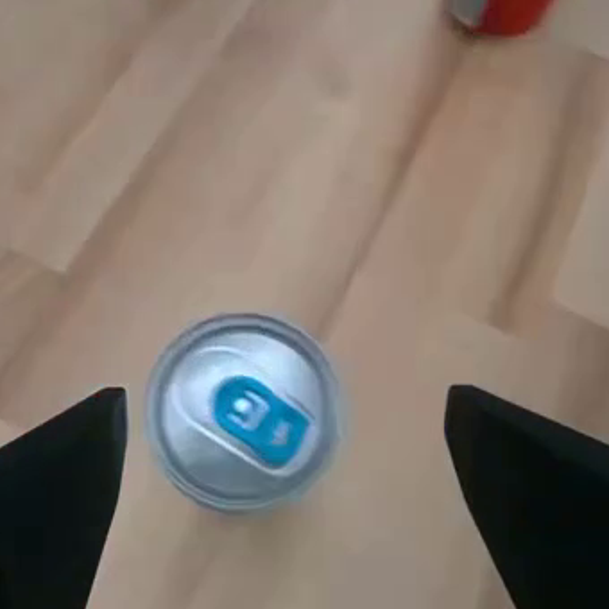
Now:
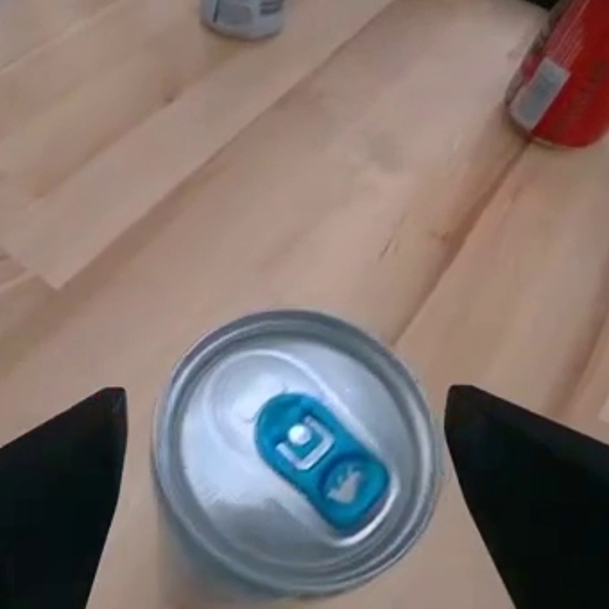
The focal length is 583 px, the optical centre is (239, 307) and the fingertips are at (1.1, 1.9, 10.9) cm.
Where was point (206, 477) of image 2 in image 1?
[183, 442]
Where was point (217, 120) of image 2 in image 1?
[173, 79]
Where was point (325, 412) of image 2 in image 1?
[260, 385]
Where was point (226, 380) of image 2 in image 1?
[189, 372]
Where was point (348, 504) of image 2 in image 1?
[282, 447]
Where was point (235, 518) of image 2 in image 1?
[205, 468]
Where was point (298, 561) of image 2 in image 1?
[250, 490]
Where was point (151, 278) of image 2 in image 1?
[141, 243]
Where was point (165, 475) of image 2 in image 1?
[156, 443]
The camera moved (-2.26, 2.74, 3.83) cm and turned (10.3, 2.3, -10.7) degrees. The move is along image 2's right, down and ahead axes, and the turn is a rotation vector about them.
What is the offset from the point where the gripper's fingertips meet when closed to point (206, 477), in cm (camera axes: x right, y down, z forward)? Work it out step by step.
In image 1: (183, 442)
Lens distortion: small
Corrected for the turn = (183, 442) rotated by (-10.3, -2.3, 10.7) degrees = (119, 543)
Disparity in x = 119 - 206 = -87 px
Pixels from centre = 119 - 239 = -120 px
Depth = (focal length * move right - pixels from centre * move ahead) / disparity = (583 * (-2.26) - (-120) * 3.83) / (-87) = (-1317.58 - (-459.6)) / (-87) = -857.98 / (-87) = 9.9 cm
Right of the camera = (x - centre x) * depth / focal length = (206 - 239) * 9.9 / 583 = -0.6 cm
Down from the camera = (y - centre y) * depth / focal length = (477 - 307) * 9.9 / 583 = 2.9 cm
From the fingertips = (right, down, depth) - fingertips = (-0.6, 2.9, 9.9) - (1.1, 1.9, 10.9) = (-1.7, 1.0, -1.0) cm
Between the fingers? yes
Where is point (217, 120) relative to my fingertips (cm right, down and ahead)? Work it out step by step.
In image 1: (173, 79)
Lens distortion: small
Corrected for the turn = (173, 79) rotated by (-10.3, -2.3, 10.7) degrees = (185, 182)
Disparity in y = 182 - 120 = 62 px
Pixels from centre = 182 - 307 = -125 px
Depth = (focal length * move down - pixels from centre * move ahead) / disparity = (583 * 2.74 - (-125) * 3.83) / 62 = (1597.42 - (-478.75)) / 62 = 2076.17 / 62 = 33.5 cm
Right of the camera = (x - centre x) * depth / focal length = (217 - 239) * 33.5 / 583 = -1.3 cm
Down from the camera = (y - centre y) * depth / focal length = (120 - 307) * 33.5 / 583 = -10.7 cm
From the fingertips = (right, down, depth) - fingertips = (-1.3, -10.7, 33.5) - (1.1, 1.9, 10.9) = (-2.4, -12.6, 22.6) cm
Between the fingers? no
